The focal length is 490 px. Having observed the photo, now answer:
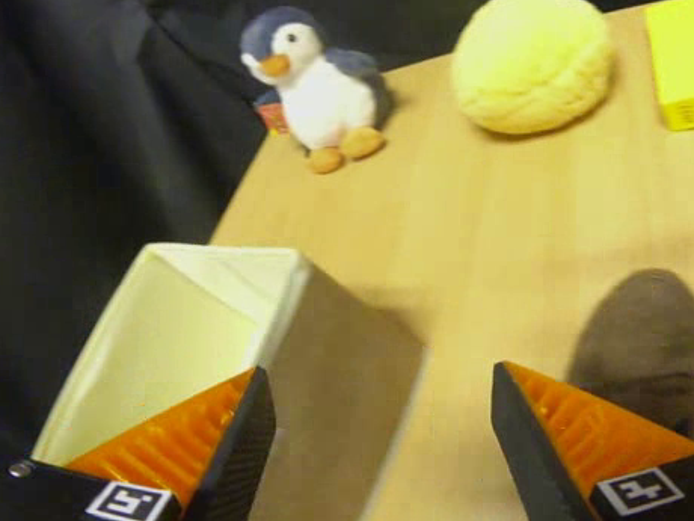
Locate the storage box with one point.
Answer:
(242, 363)

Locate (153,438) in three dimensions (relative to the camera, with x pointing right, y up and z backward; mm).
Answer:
(-48, -53, -111)

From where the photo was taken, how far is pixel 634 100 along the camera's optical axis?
395mm

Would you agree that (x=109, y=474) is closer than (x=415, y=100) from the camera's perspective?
Yes

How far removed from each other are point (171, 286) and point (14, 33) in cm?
72.0

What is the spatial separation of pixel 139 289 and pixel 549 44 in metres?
0.434

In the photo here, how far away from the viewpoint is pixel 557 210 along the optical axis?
39.7cm

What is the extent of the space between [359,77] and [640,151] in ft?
1.098

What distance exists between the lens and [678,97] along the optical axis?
1.058 feet

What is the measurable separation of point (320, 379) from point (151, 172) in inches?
31.42

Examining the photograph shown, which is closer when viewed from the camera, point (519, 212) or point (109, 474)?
point (109, 474)

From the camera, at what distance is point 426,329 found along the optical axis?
16.20 inches

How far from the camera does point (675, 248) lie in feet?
1.018

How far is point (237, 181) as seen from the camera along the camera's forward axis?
1055 mm

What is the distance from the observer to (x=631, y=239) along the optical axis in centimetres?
33.8

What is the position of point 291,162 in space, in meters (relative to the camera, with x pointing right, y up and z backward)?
(-0.080, 0.159, -0.693)

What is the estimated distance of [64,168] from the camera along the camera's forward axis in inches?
31.39

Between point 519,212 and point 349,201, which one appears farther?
point 349,201
